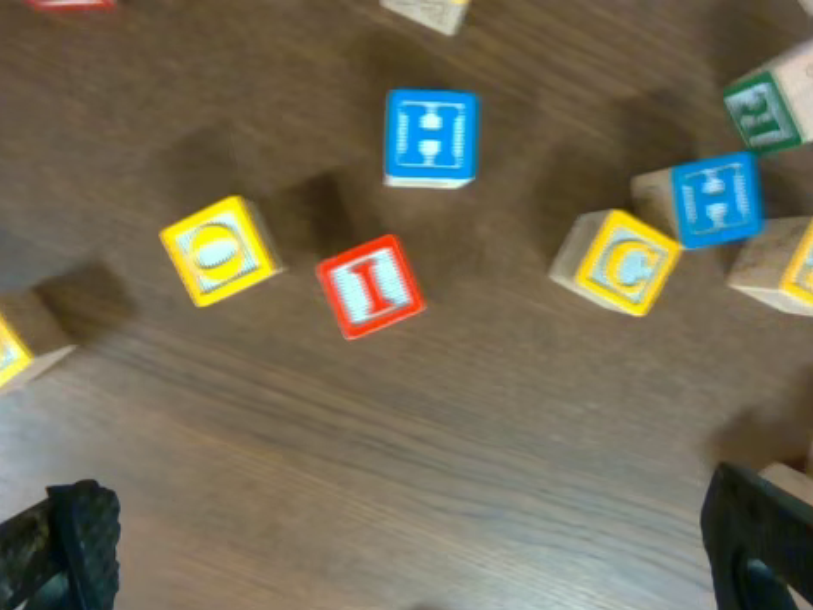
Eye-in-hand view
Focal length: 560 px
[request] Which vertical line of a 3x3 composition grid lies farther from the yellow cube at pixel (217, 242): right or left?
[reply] right
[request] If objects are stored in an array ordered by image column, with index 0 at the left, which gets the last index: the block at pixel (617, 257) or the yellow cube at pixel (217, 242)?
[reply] the block
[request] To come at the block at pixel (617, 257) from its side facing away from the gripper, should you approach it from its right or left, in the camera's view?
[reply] right
